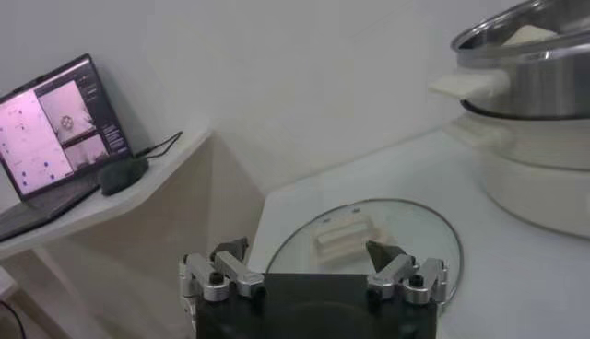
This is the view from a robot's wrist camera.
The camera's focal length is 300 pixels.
camera distance difference the spot at (316, 202) vs the cover at (415, 230) - 181 millimeters
depth reading for the spot at (474, 127) - 354 millimeters
estimated depth of the spot at (370, 87) - 656 millimeters
the spot at (196, 184) camera depth - 776 millimeters
viewer distance to the spot at (492, 59) - 298 millimeters
